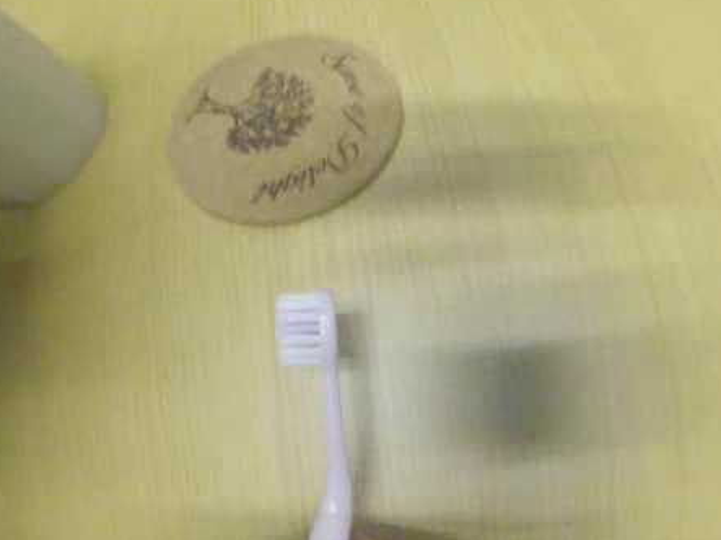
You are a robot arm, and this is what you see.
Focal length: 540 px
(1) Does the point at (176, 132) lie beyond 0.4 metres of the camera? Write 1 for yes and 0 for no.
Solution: 0
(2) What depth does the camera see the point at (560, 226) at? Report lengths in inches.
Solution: The depth is 6.3 inches.
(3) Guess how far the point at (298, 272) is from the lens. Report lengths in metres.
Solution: It's about 0.167 metres away.
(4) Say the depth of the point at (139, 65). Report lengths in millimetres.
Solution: It's roughly 210 millimetres from the lens.
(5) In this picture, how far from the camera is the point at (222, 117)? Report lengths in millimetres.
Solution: The depth is 186 millimetres.
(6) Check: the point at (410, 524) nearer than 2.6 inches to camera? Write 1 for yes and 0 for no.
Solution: 0
